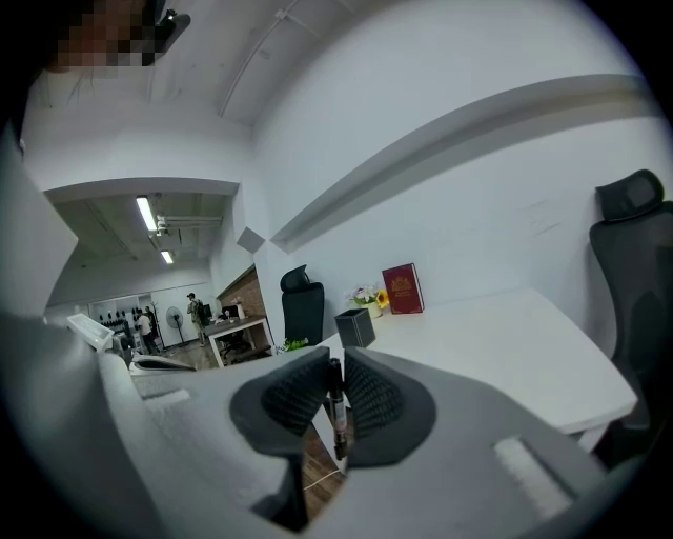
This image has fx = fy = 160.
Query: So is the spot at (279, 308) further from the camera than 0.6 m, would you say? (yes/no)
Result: Yes.
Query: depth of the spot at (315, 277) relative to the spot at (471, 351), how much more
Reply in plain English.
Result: The difference in camera distance, the spot at (315, 277) minus the spot at (471, 351), is 0.941 m.
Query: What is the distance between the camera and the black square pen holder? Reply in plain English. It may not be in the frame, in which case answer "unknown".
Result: The camera sees the black square pen holder at a depth of 0.472 m.
